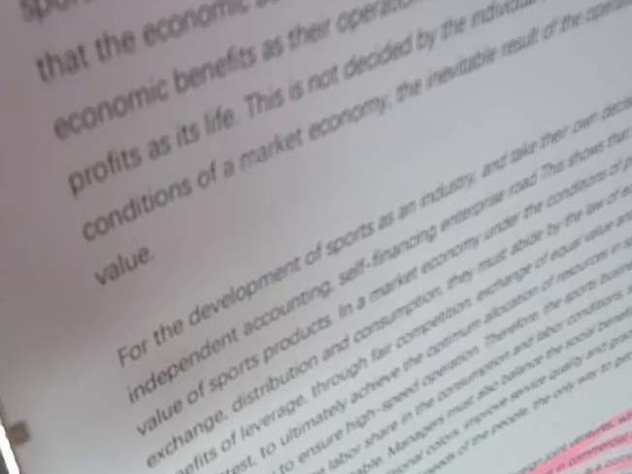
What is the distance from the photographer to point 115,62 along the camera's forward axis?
0.271ft

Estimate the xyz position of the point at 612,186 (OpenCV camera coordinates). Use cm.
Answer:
(6.1, -0.8, 16.4)

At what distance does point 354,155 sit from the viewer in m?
0.113

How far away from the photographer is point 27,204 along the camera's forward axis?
0.260ft

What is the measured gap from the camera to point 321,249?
115 millimetres

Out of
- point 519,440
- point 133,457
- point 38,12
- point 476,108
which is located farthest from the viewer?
point 519,440

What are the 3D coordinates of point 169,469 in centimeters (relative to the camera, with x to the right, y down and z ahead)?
(-2.5, 3.8, 10.7)

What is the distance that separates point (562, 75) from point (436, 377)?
5.8cm

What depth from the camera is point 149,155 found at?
0.292 ft

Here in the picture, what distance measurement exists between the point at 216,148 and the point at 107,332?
0.097 ft

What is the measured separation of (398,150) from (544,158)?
0.040m

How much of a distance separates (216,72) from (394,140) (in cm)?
3.7

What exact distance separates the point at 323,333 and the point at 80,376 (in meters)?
0.047

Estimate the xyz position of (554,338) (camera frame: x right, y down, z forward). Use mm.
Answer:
(54, 24, 172)

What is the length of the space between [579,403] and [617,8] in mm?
93

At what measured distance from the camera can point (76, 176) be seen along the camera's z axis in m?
0.083

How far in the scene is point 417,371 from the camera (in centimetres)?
14.3

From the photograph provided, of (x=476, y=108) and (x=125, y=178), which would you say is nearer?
(x=125, y=178)

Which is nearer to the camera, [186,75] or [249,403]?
[186,75]

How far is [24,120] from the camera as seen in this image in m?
0.077

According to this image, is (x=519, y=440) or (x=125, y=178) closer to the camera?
(x=125, y=178)

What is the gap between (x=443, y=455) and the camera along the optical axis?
159 mm

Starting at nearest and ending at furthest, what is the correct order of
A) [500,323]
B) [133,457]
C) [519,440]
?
[133,457] < [500,323] < [519,440]
